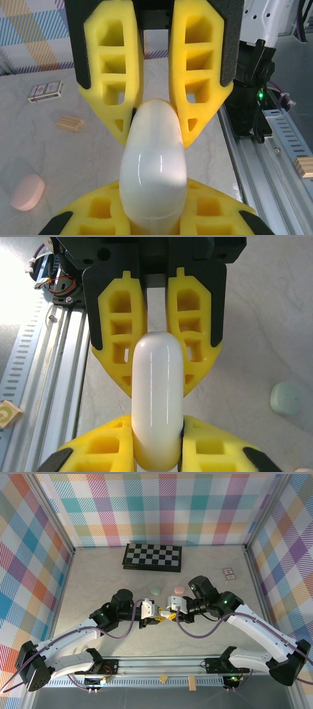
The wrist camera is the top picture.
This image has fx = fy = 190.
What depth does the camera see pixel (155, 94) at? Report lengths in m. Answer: approximately 0.497 m
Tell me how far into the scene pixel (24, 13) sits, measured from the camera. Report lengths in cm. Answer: approximately 61.1 cm
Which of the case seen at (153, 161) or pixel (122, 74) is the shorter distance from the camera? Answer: the case seen at (153, 161)
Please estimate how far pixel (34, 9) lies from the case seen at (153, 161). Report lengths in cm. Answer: approximately 75.1 cm
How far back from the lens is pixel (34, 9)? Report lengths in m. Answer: approximately 0.601 m
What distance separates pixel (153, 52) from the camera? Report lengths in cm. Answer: approximately 69.2 cm
